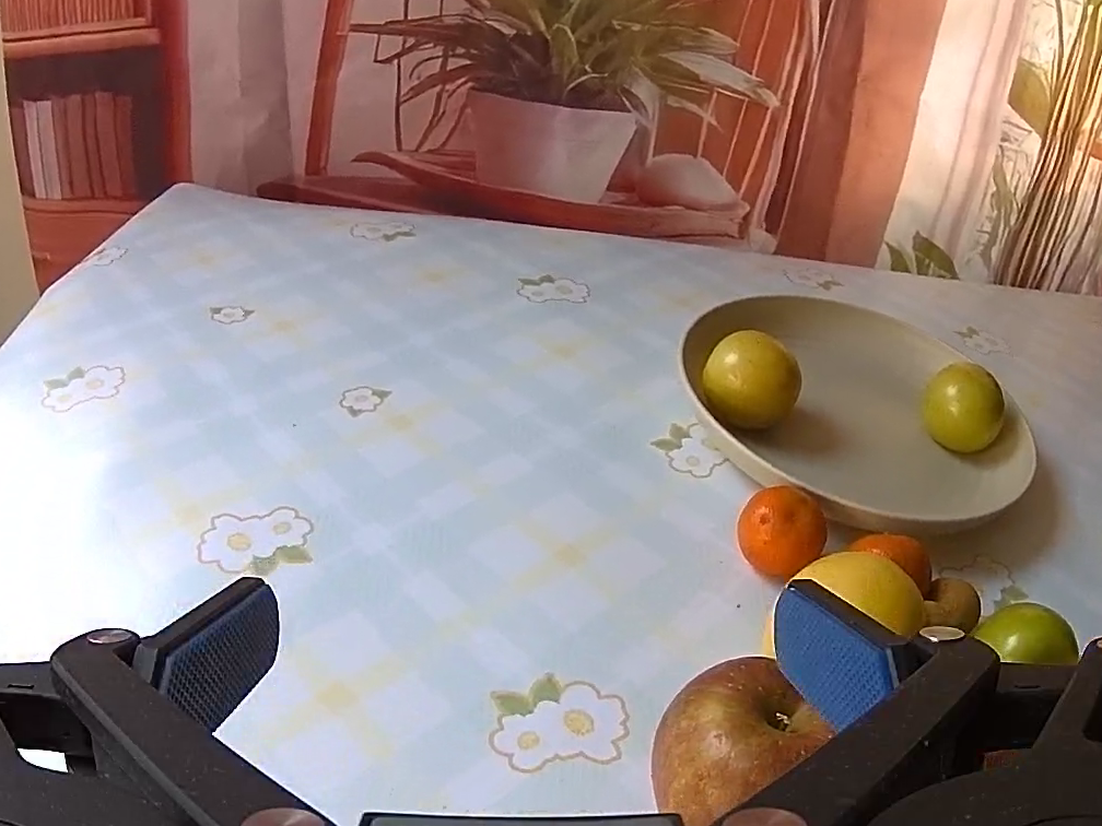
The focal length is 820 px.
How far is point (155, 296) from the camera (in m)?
0.451
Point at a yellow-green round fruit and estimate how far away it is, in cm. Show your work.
Position in the image: (748, 373)
Edges: (707, 359), (795, 403)
Size in the image = sqrt((795 - 707)^2 + (403 - 359)^2) = 98 px
Actual size: about 4.7 cm
Distance from the camera = focal length * actual size / size in the image = 820 * 4.7 / 98 = 39.3 cm
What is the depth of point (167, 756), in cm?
6.9
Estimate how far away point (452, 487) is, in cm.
34.3
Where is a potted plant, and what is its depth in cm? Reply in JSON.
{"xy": [572, 52], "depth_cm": 62.0}
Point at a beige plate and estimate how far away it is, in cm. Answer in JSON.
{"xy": [852, 441], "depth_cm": 39.0}
